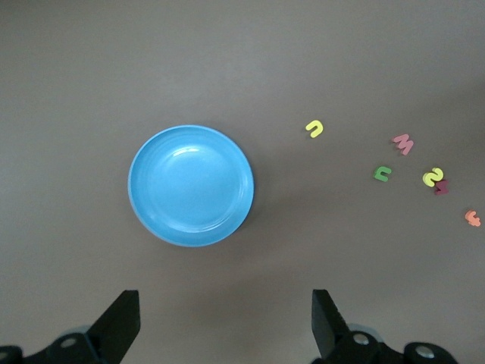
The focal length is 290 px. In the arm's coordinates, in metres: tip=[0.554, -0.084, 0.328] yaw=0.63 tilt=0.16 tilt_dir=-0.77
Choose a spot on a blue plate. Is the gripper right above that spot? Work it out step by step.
Blue plate: at (191, 183)
Going straight down, the gripper lands at: (233, 176)
Error right in the picture ≈ -0.068 m
Error up in the picture ≈ -0.011 m
Picture right, in the arm's axes = (cos(yaw), sin(yaw)) = (cos(0.63), sin(0.63)) = (0.808, 0.589)
Picture up, in the arm's axes = (-sin(yaw), cos(yaw)) = (-0.589, 0.808)
Move = error right × picture right + error up × picture up = -0.068 × (0.808, 0.589) + (-0.011) × (-0.589, 0.808) = (-0.048, -0.049) m
Target = tip + move = (0.554, -0.084) + (-0.048, -0.049) = (0.506, -0.133) m
Distance to move = √((-0.048)² + (-0.049)²) = 0.069 m
Lined up (within 0.02 m)? 0.069 ≥ 0.02, so no
